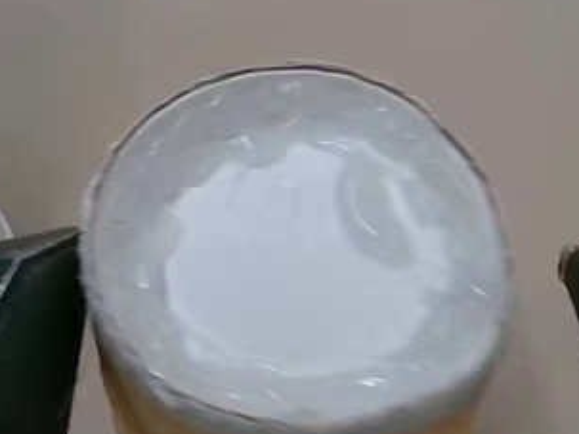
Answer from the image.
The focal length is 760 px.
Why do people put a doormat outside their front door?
So that visitors can wipe dirt off their shoes before coming inside.

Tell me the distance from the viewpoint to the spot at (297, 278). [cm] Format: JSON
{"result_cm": 8.9}

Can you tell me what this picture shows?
It's a close-up of a round object with a shiny whitish top and tan sides, with dark gripper parts at the left and right edges and a plain beige-grey background.

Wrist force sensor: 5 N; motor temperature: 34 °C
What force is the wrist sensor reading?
The wrist force sensor reads 5 N.

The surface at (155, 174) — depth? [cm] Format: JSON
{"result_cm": 9.7}

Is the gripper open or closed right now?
It's open

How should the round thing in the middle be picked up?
Gently, by its sides, keeping it level

